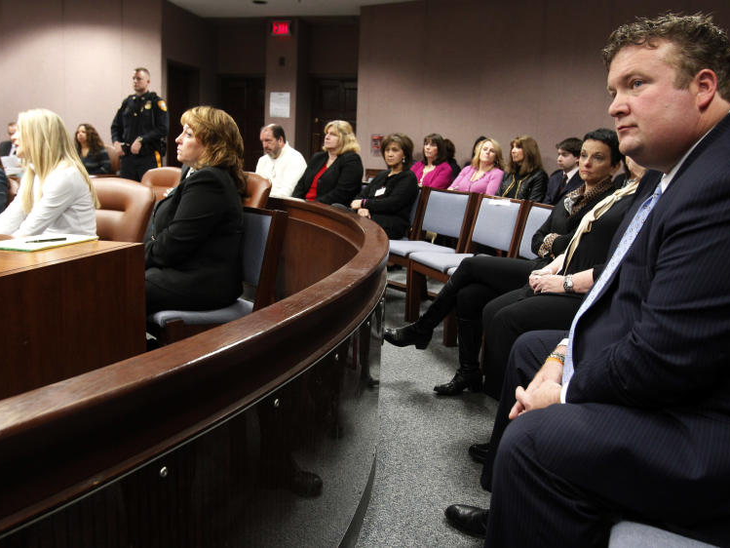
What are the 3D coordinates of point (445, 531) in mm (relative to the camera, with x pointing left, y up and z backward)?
(-226, -725, -1726)

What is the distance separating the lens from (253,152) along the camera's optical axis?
10804mm

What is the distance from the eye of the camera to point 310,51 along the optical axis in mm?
10086

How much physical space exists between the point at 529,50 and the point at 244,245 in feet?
21.4

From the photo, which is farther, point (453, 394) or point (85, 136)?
point (85, 136)

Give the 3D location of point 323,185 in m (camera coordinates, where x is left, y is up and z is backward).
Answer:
(0.35, 0.73, -5.00)

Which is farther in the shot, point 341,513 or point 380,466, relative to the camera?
point 380,466

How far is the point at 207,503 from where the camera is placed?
80cm

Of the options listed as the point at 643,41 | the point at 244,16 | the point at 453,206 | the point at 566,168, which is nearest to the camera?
the point at 643,41

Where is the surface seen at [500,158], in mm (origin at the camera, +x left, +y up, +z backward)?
(-1332, 1140, -6082)

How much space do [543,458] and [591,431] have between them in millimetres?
96

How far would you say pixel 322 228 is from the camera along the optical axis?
2668mm

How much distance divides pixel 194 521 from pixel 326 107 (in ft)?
33.1

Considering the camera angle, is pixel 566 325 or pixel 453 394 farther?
pixel 453 394

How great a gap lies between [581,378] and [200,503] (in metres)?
0.76

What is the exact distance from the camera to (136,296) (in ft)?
7.26

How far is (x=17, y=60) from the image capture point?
9.13 m

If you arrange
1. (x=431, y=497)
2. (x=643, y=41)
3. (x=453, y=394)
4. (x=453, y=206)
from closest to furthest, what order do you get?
(x=643, y=41) → (x=431, y=497) → (x=453, y=394) → (x=453, y=206)

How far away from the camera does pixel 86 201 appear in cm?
276

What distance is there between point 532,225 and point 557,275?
3.62 feet

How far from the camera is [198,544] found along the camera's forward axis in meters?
0.79

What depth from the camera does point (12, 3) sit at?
9.01 m

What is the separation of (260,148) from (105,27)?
3094 millimetres
